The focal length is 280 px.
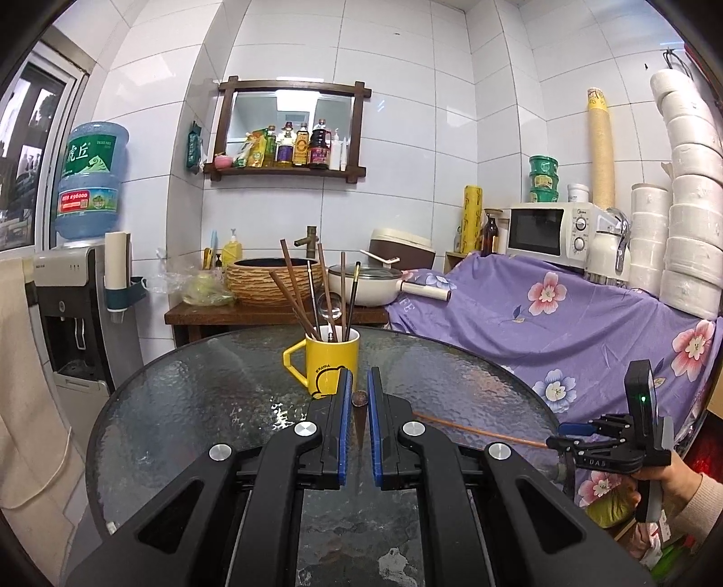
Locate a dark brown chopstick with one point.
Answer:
[359,399]

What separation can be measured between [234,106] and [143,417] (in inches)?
55.97

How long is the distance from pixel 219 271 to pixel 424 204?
108.2 centimetres

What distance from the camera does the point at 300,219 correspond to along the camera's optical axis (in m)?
1.272

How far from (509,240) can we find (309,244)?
928 mm

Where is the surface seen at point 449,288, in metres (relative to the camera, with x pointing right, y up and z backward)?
(0.317, 0.055, -0.965)

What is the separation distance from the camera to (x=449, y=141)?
1.347 m

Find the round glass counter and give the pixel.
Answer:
(180, 406)

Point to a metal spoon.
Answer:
[328, 309]

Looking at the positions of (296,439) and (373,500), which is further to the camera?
(373,500)

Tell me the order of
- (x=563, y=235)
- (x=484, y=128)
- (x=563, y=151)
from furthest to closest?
(x=484, y=128) → (x=563, y=151) → (x=563, y=235)

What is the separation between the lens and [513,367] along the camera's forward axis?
29.60 inches

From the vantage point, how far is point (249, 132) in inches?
43.18

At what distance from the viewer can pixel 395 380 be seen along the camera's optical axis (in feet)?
1.681

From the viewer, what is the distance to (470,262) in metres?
1.245

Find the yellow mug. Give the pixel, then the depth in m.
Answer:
[331,363], 0.408 m

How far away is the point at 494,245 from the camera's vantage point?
1184 mm

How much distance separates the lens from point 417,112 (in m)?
1.261

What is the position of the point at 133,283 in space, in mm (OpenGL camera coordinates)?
(-736, 67, -672)

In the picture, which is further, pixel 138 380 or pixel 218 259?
pixel 218 259

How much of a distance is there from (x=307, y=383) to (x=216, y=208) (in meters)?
1.109

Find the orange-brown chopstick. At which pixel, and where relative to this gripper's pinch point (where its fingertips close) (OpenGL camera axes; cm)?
(479,431), offset (17.7, -15.7, -22.8)
